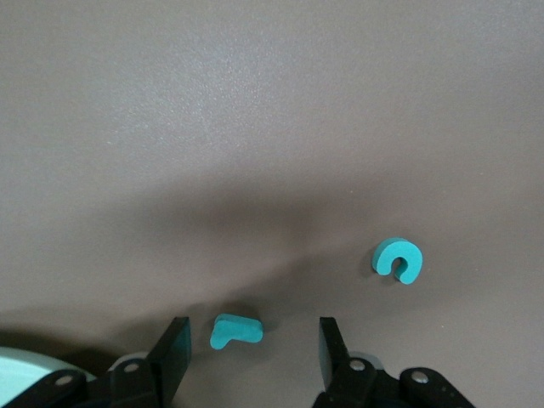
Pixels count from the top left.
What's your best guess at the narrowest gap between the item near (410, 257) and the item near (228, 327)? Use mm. 65
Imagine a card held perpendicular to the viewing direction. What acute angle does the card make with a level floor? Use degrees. 10
